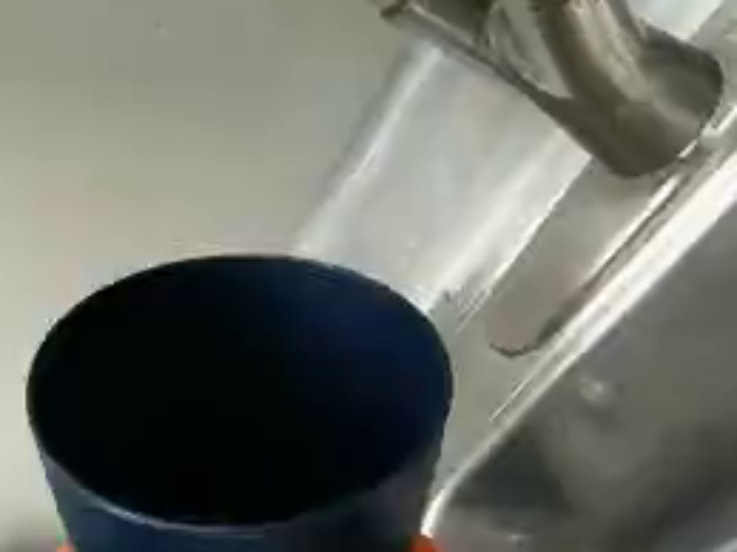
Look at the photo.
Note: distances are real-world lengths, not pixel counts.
**What's the as-the-crow-flies distance from pixel column 129, row 64 to pixel column 214, row 243?**
117 mm

**Judge whether pixel column 553, row 24 lies more than 100 mm away from the camera. Answer yes or no.**
yes

**Check: pixel column 200, row 186 nearer than 190 mm to camera? Answer yes or no.**
no

**pixel column 581, row 66 or pixel column 547, row 362 nearer to camera**
pixel column 581, row 66

